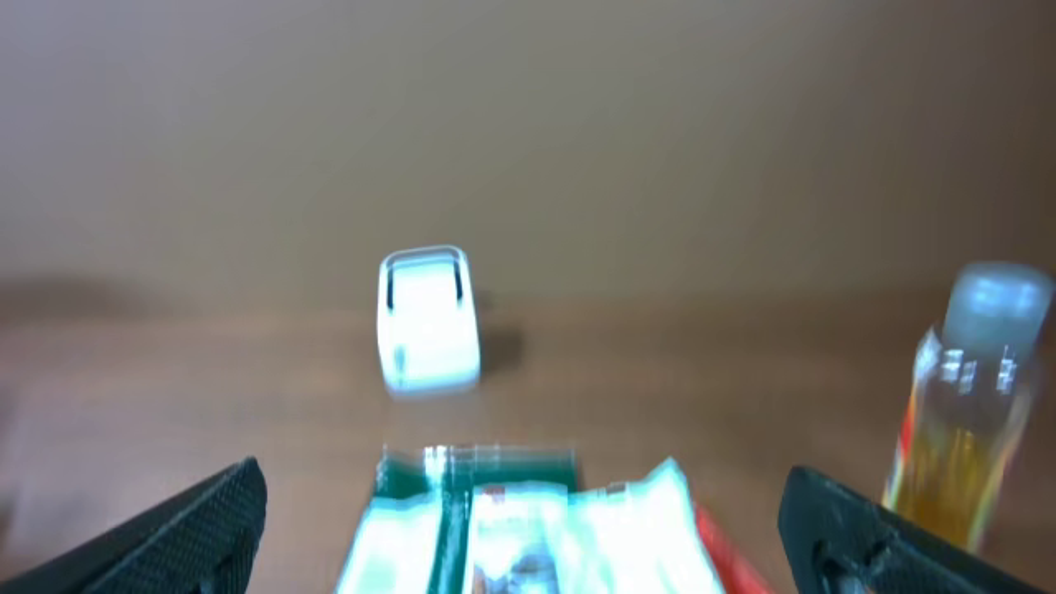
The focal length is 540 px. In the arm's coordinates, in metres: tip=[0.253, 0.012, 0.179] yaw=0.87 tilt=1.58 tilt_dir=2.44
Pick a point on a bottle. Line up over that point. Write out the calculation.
Bottle: pixel (977, 370)
Going straight down, the gripper lands: below the picture
Offset right in the picture ≈ 0.191 m
Offset up in the picture ≈ 0.123 m
Picture right, in the arm's axes = (cos(yaw), sin(yaw)) = (cos(0.87), sin(0.87)) = (0.645, 0.764)
Picture up, in the arm's axes = (-sin(yaw), cos(yaw)) = (-0.764, 0.645)
Move = offset right × picture right + offset up × picture up = 0.191 × (0.645, 0.764) + 0.123 × (-0.764, 0.645) = (0.029, 0.225) m
Target = tip + move = (0.253, 0.012) + (0.029, 0.225) = (0.282, 0.237) m
Distance to move = √(0.029² + 0.225²) = 0.227 m
Lined up to begin with (within 0.02 m)? 0.227 ≥ 0.02, so no
